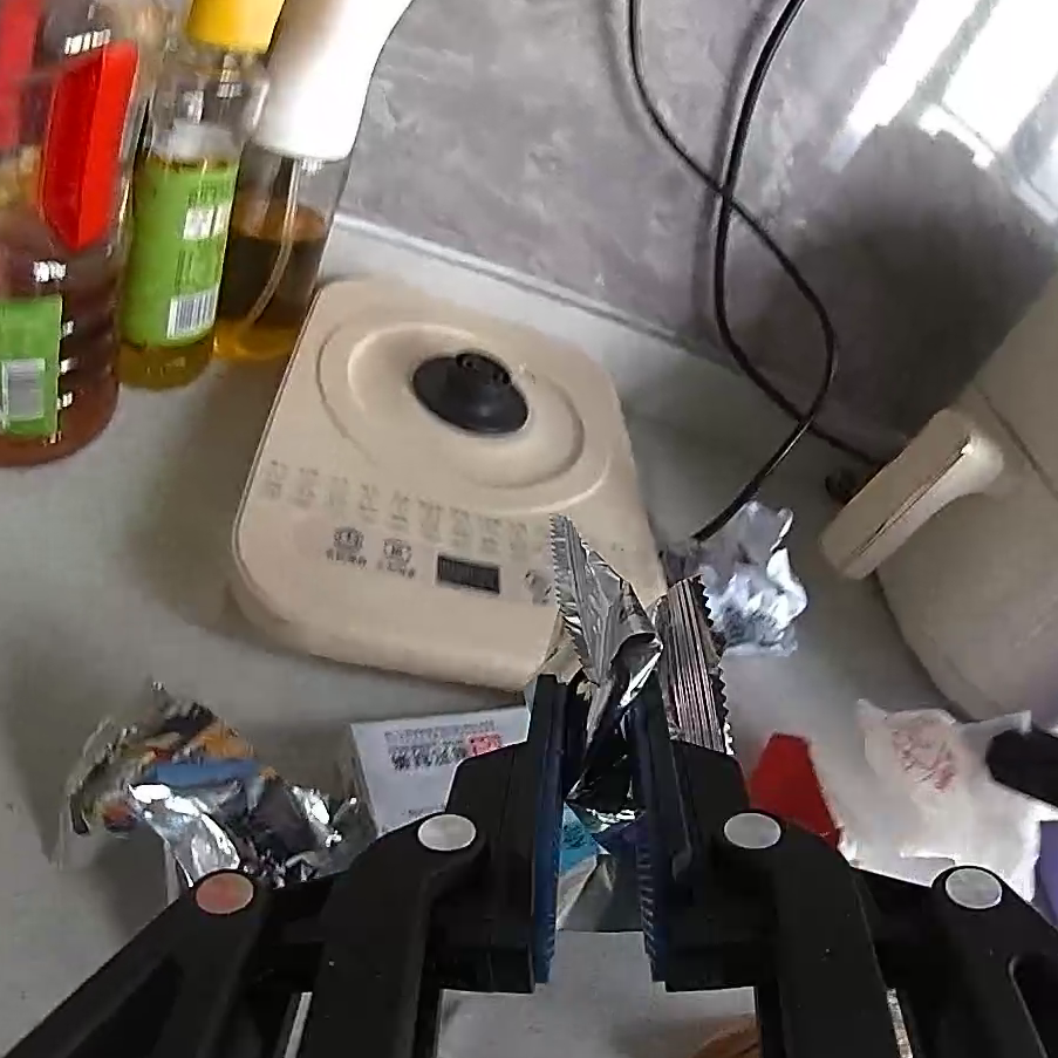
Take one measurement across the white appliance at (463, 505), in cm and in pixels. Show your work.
Physical size ≈ 16.9 cm
Edges: (262, 437), (660, 572)
Apparent size = sqrt((660 - 262)^2 + (572 - 437)^2) = 420 px
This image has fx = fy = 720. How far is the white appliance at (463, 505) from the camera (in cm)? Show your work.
Depth = focal length * physical size / apparent size = 720 * 16.9 / 420 = 29.0 cm
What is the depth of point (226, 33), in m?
0.187
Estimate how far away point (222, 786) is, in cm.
14.4
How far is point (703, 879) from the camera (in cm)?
7.3
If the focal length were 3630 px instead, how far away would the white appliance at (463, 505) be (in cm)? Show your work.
Depth = focal length * physical size / apparent size = 3630 * 16.9 / 420 = 146.1 cm
